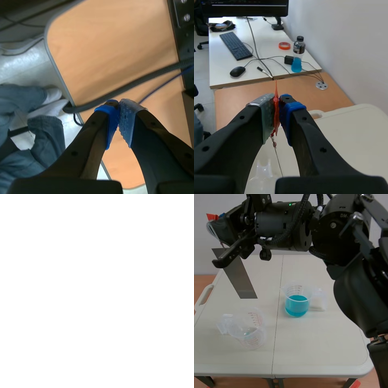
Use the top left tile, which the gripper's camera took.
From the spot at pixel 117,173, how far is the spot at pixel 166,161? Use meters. 0.390 m.
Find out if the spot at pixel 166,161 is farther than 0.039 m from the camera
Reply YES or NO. YES.
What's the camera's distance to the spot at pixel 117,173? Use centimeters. 41.7 cm.
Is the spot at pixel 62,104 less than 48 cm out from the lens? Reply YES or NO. NO.
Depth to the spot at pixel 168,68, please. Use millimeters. 287 mm.
